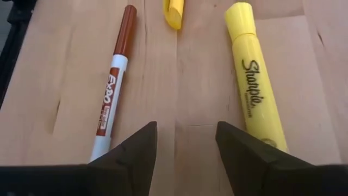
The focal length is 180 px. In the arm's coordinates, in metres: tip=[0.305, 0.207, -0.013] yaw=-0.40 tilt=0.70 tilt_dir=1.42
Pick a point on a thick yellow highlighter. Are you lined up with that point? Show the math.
Thick yellow highlighter: at (254, 82)
Where the gripper would land if lowered vertically: (189, 129)
Gap right in the image ~ 0.037 m
Gap up in the image ~ 0.022 m
Image right, in the arm's axes = (cos(yaw), sin(yaw)) = (cos(-0.40), sin(-0.40)) = (0.921, -0.389)
Image up, in the arm's axes = (-sin(yaw), cos(yaw)) = (0.389, 0.921)
Move = gap right * image right + gap up * image up = 0.037 * (0.921, -0.389) + 0.022 * (0.389, 0.921) = (0.043, 0.006) m
New position = tip + move = (0.305, 0.207) + (0.043, 0.006) = (0.348, 0.213) m
Length of the move = sqrt(0.043**2 + 0.006**2) = 0.043 m
Lined up (within 0.02 m)? 0.043 >= 0.02, so no
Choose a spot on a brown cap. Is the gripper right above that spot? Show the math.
Brown cap: at (125, 31)
Where the gripper would land if lowered vertically: (189, 129)
Gap right in the image ~ -0.046 m
Gap up in the image ~ 0.074 m
Image right, in the arm's axes = (cos(yaw), sin(yaw)) = (cos(-0.40), sin(-0.40)) = (0.921, -0.389)
Image up, in the arm's axes = (-sin(yaw), cos(yaw)) = (0.389, 0.921)
Move = gap right * image right + gap up * image up = -0.046 * (0.921, -0.389) + 0.074 * (0.389, 0.921) = (-0.014, 0.086) m
New position = tip + move = (0.305, 0.207) + (-0.014, 0.086) = (0.291, 0.293) m
Length of the move = sqrt((-0.014)**2 + 0.086**2) = 0.087 m
Lined up (within 0.02 m)? 0.087 >= 0.02, so no
